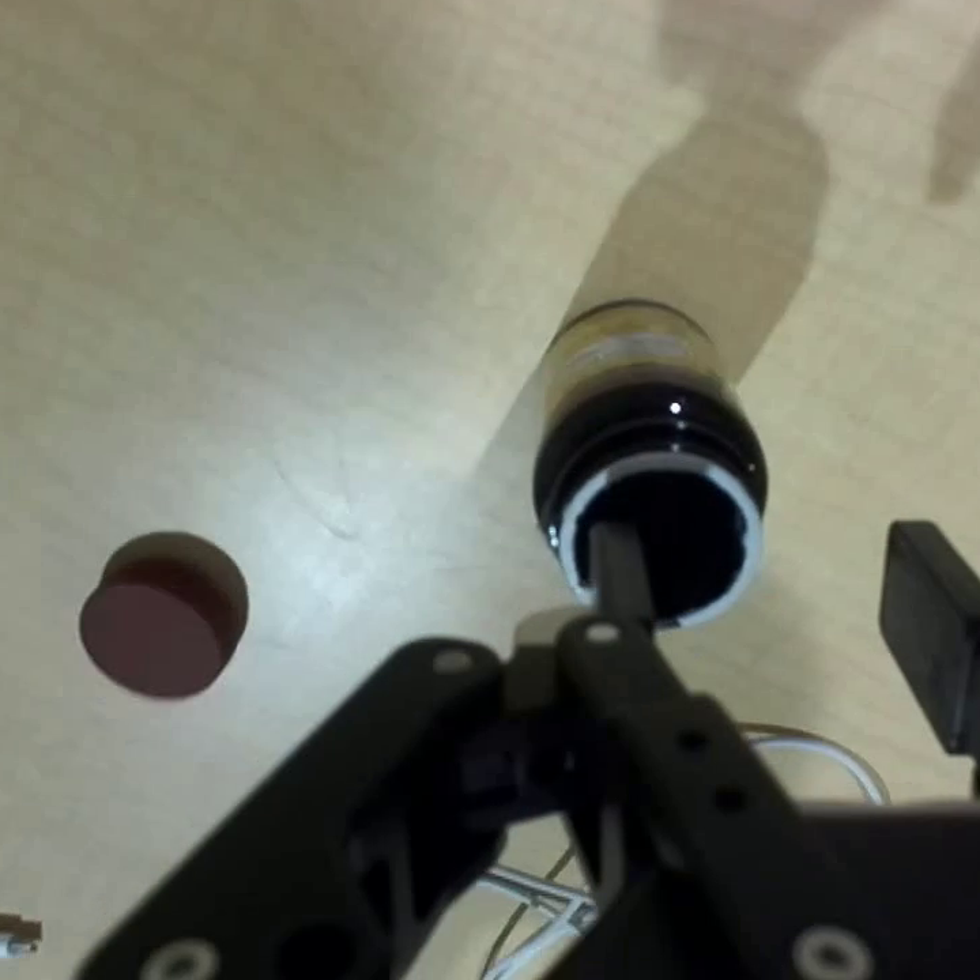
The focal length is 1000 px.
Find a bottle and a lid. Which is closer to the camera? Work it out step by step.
Bottle: at (648, 422), depth ≈ 17.8 cm
Lid: at (154, 632), depth ≈ 26.0 cm
Depths: 17.8 < 26.0
Closer: bottle
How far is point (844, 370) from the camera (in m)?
0.256
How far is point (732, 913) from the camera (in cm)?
7.3
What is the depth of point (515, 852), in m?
0.324
